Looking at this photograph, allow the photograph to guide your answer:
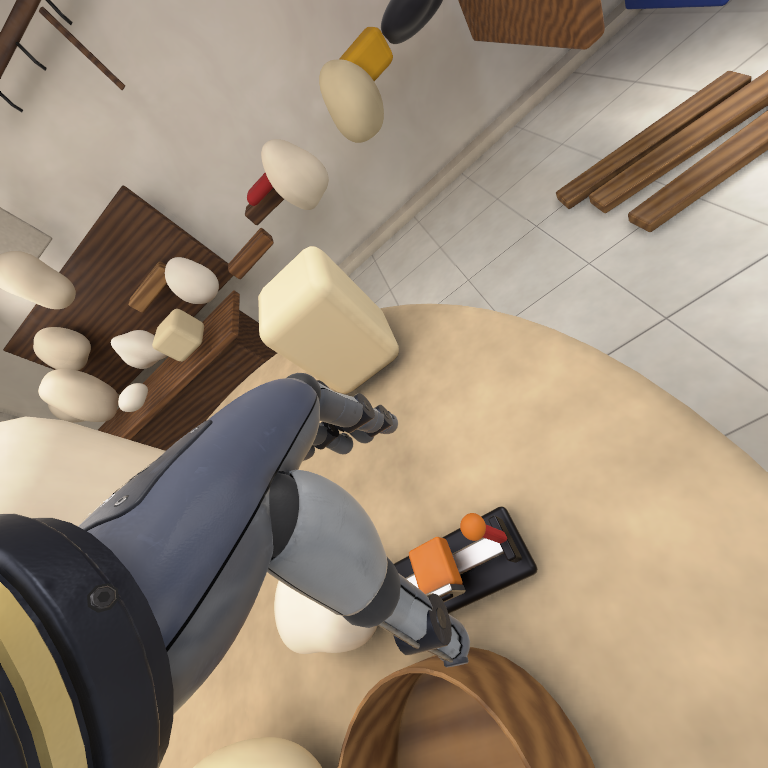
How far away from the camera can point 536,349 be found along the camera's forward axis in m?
0.576

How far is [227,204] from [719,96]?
96.24 inches

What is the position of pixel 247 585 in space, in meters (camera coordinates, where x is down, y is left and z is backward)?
(0.043, 0.029, -0.074)

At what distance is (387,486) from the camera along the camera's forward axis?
634 millimetres

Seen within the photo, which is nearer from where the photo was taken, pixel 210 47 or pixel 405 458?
pixel 405 458

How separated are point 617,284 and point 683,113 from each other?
2.681 feet

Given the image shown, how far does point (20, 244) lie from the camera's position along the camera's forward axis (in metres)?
1.898

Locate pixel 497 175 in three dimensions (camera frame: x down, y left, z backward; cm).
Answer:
(-124.7, -67.9, -208.5)

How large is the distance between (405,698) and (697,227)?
1.673 meters

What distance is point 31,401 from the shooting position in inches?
109.83

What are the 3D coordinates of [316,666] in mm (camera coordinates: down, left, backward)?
(455, 109, -562)

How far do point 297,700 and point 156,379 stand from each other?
2337 mm

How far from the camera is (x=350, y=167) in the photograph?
222.0 cm

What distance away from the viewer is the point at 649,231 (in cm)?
134.6

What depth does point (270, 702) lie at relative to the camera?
583 mm

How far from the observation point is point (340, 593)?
9.9 centimetres

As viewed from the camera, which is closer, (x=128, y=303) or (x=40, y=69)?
(x=40, y=69)

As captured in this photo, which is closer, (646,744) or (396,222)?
(646,744)

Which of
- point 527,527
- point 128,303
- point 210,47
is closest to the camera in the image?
point 527,527

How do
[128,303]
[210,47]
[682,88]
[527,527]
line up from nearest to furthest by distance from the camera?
[527,527] < [682,88] < [210,47] < [128,303]

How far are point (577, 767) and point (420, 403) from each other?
0.484 metres

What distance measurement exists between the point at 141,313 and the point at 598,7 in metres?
2.725

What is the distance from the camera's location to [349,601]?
0.333 ft
